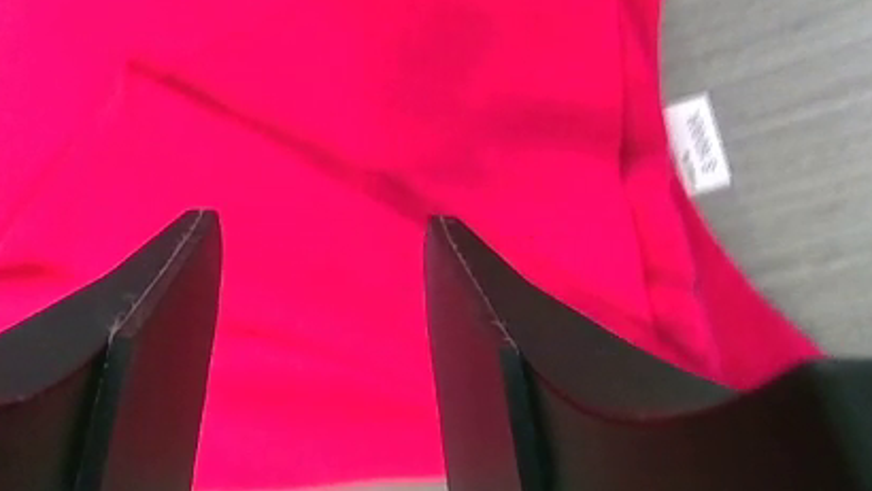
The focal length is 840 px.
The approach depth from the fingertips to the small white label is about 5 cm.
The salmon-pink cloth t-shirt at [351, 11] lies at roughly 23 cm from the camera.
Relative to the gripper, the small white label is on the right.
